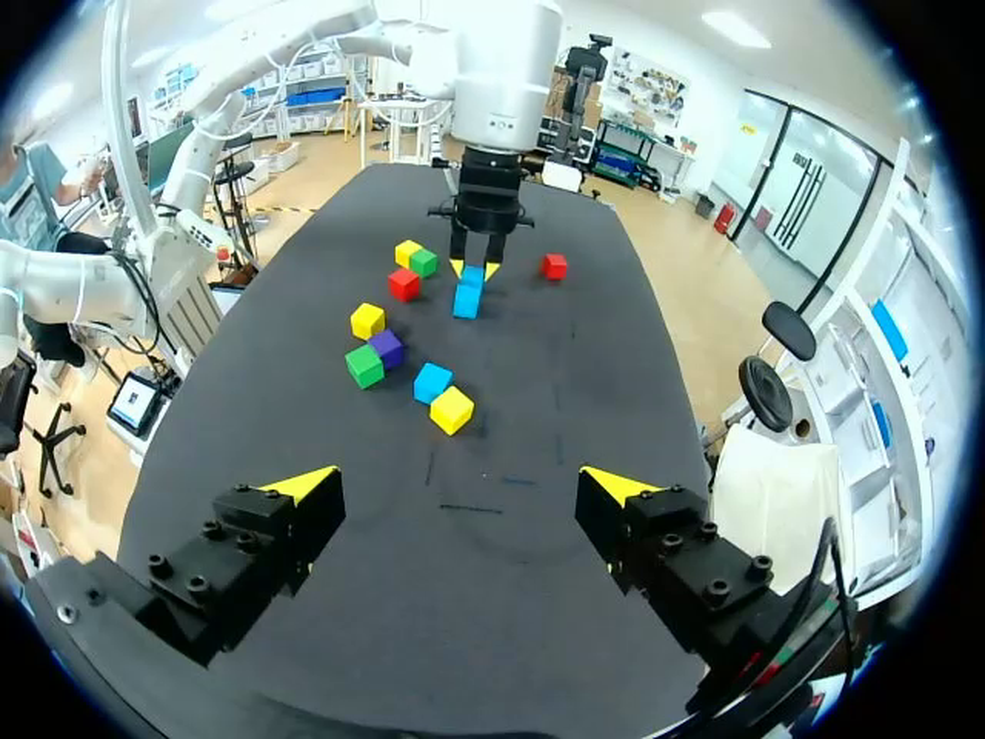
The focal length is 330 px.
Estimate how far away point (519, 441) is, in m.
0.329
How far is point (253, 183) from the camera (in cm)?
221.1
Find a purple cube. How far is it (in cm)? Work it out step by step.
Position in the image: (385, 342)
Endpoints: (378, 332), (399, 365)
Size in the image = sqrt((399 - 378)^2 + (365 - 332)^2) = 39 px
Physical size ≈ 4.3 cm
Distance = focal length * physical size / size in the image = 330 * 4.3 / 39 = 36.4 cm
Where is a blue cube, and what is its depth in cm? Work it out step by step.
Position in the image: (433, 381)
Endpoints: (422, 401), (441, 367)
Size in the image = sqrt((441 - 422)^2 + (401 - 367)^2) = 39 px
Physical size ≈ 4.0 cm
Distance = focal length * physical size / size in the image = 330 * 4.0 / 39 = 33.8 cm
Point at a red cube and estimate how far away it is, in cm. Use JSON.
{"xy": [405, 284], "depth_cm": 41.0}
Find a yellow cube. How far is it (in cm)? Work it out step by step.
Position in the image: (453, 408)
Endpoints: (437, 424), (466, 395)
Size in the image = sqrt((466 - 437)^2 + (424 - 395)^2) = 41 px
Physical size ≈ 3.9 cm
Distance = focal length * physical size / size in the image = 330 * 3.9 / 41 = 31.4 cm
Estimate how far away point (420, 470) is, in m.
0.295
